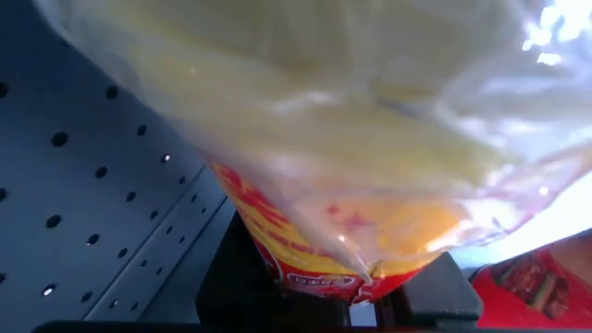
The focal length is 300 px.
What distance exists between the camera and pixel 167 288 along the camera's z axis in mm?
217

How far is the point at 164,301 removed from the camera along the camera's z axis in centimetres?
21.5
